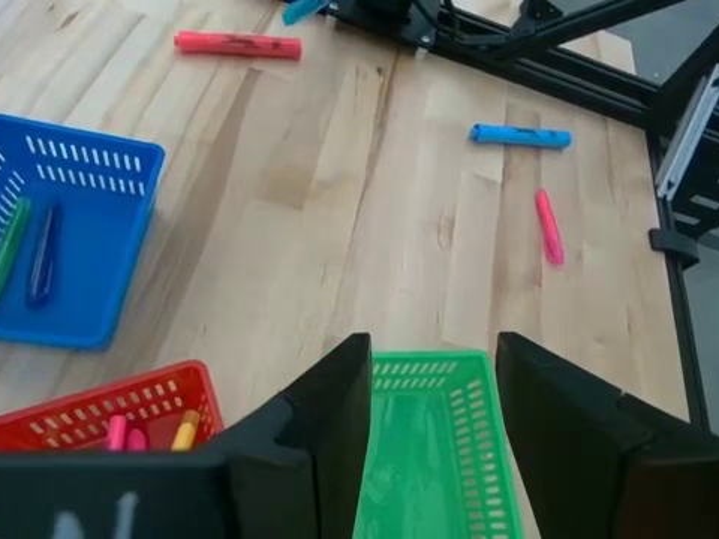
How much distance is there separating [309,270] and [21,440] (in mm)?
214

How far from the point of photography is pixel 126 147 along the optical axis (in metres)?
0.359

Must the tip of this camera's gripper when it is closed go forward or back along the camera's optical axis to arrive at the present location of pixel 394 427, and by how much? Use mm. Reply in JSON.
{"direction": "forward", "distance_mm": 244}

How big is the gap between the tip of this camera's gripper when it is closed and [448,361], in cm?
23.7

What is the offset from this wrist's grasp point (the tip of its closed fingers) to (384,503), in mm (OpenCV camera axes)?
(-1, 140, 219)

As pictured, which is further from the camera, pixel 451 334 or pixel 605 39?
pixel 605 39

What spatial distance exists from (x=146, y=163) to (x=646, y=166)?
54.7 centimetres

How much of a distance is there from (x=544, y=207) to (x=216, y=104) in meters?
0.336

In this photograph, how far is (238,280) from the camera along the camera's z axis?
38.6 cm

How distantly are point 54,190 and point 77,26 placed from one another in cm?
19.2

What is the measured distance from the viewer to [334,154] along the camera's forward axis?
466 millimetres

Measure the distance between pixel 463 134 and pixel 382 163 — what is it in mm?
110

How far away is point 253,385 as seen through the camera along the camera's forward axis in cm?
35.1

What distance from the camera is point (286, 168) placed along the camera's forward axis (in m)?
0.446

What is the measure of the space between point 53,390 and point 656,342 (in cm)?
50.1

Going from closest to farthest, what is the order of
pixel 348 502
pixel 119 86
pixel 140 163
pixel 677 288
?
1. pixel 348 502
2. pixel 140 163
3. pixel 119 86
4. pixel 677 288

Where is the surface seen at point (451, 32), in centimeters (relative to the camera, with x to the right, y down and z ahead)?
(10.7, -27.5, 55.6)

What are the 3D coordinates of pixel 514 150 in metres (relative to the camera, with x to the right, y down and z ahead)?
(0.172, -0.132, 0.526)

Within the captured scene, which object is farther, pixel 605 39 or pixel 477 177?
pixel 605 39

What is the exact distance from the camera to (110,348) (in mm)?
342

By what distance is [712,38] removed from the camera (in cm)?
49.5

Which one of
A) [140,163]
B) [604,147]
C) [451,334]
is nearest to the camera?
[140,163]

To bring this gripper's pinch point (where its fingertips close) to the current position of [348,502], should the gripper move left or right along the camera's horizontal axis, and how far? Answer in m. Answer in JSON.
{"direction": "left", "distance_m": 0.020}

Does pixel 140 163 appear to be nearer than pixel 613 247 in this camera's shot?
Yes

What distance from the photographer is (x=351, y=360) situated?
0.293ft

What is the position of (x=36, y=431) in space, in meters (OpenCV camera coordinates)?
(-0.178, 0.090, 0.279)

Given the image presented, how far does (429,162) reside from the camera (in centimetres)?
48.8
